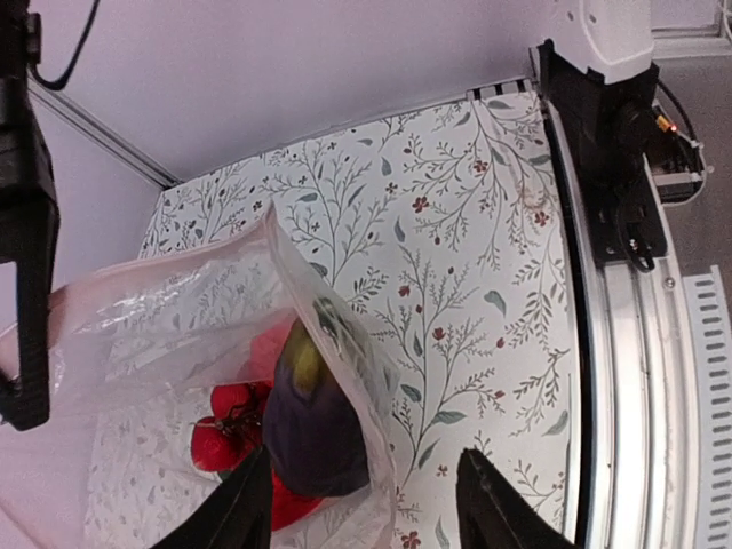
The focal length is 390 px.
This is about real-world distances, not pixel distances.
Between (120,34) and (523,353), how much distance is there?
65.1 cm

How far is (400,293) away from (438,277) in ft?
0.131

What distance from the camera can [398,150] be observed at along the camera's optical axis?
0.456m

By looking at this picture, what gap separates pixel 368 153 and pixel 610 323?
1.116ft

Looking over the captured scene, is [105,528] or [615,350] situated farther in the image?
[105,528]

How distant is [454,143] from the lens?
421mm

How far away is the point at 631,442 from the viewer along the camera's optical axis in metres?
0.229

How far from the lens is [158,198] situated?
0.749 m

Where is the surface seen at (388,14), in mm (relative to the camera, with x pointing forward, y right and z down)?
(409, 31, -314)

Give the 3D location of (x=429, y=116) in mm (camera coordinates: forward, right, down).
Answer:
(457, 83, -192)

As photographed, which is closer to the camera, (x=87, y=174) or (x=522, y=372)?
(x=522, y=372)

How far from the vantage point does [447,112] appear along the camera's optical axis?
1.459ft

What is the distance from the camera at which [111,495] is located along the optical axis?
46.1 centimetres

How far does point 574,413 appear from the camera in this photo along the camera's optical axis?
26.2cm

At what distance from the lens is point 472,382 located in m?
0.311

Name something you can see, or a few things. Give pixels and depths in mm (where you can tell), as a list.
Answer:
- dark eggplant (315, 429)
- table (458, 229): 377 mm
- zip-top bag (172, 309)
- yellow fruit (303, 355)

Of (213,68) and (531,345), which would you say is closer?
(531,345)

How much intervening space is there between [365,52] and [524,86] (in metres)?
0.213
